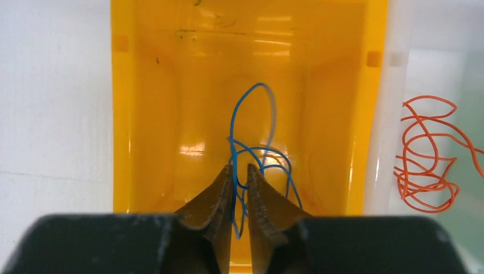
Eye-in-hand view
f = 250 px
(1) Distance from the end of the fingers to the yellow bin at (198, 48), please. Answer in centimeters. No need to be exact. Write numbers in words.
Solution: nine centimetres
